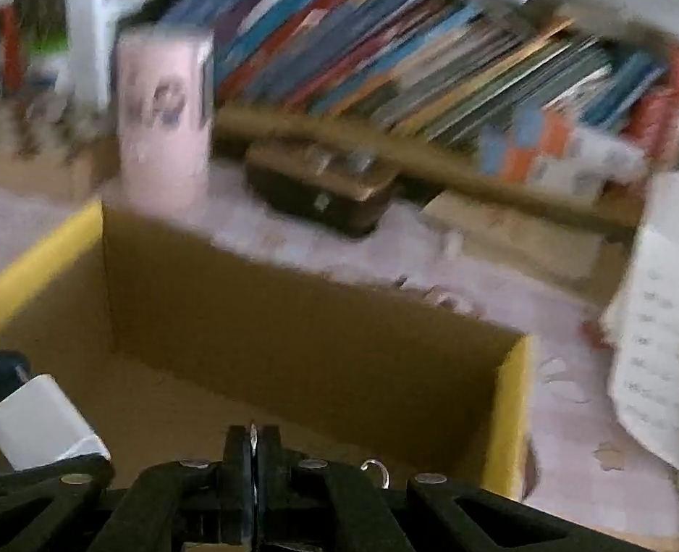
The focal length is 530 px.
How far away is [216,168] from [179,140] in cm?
12.1

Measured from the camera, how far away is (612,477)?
1.063 feet

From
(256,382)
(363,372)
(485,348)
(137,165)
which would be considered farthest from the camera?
(137,165)

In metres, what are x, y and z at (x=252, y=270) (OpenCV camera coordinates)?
(-0.043, -0.003, 0.265)

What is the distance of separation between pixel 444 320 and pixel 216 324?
0.126 meters

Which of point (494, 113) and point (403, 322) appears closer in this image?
point (403, 322)

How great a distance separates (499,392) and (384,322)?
64mm

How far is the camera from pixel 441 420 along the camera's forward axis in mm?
278

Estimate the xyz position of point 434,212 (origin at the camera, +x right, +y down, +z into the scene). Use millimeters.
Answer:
(99, -65, 554)

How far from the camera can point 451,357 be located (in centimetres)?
25.6

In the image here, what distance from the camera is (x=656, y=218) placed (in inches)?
17.56

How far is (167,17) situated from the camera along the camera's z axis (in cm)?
58.8

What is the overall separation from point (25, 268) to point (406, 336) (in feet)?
0.611

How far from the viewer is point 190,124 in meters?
0.445

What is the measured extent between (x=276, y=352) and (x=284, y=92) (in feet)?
1.398

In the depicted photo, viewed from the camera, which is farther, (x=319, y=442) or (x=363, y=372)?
(x=319, y=442)

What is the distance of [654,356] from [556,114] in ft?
0.957

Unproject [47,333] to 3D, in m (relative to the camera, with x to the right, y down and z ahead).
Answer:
(-0.155, 0.030, 0.258)

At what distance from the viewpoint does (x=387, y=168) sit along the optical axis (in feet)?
1.671

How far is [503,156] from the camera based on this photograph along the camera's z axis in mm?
572

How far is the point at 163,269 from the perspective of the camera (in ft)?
0.931

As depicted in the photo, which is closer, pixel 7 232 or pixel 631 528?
pixel 631 528

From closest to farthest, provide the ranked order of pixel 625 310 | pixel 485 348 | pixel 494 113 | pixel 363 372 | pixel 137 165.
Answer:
pixel 485 348 < pixel 363 372 < pixel 625 310 < pixel 137 165 < pixel 494 113
